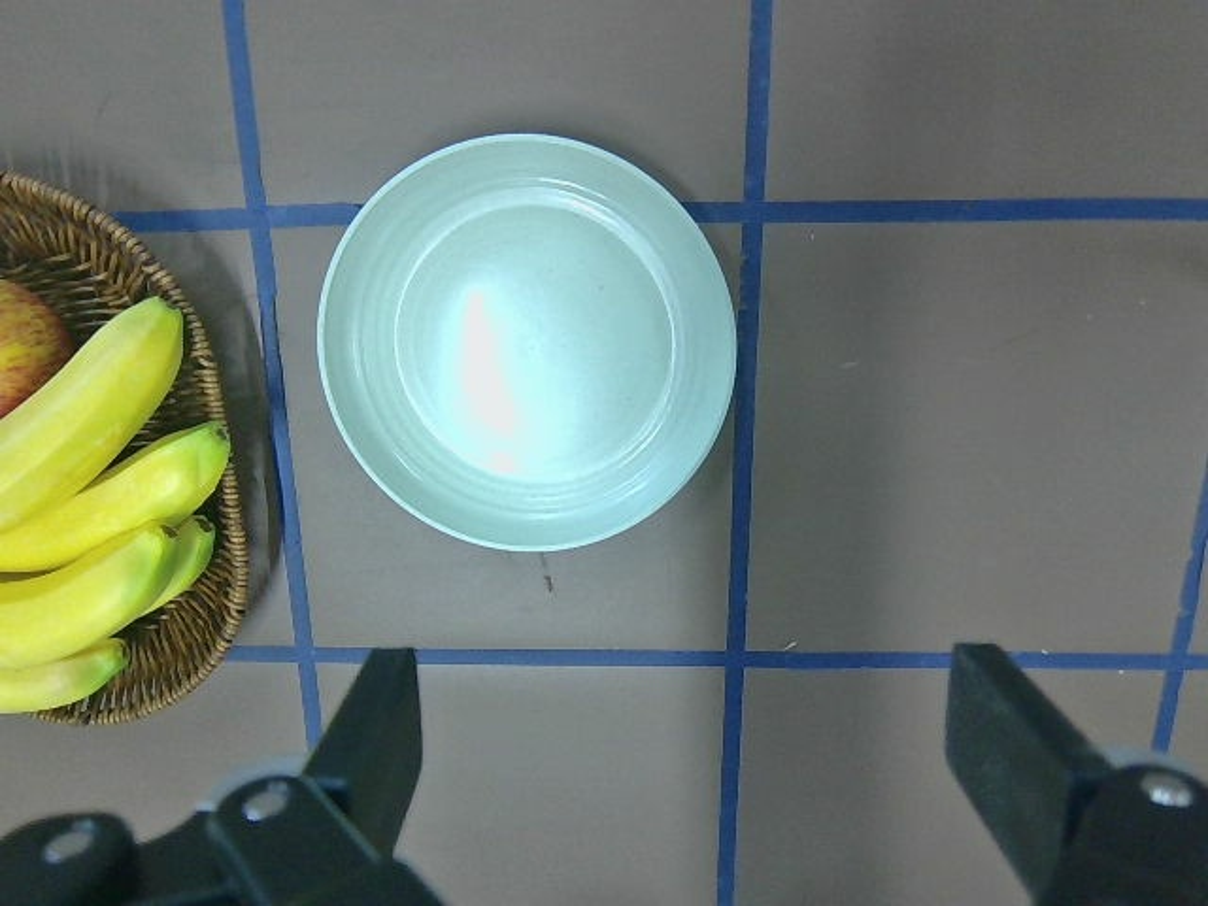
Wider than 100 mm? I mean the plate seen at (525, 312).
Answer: yes
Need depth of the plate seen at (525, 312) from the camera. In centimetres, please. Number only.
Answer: 43.1
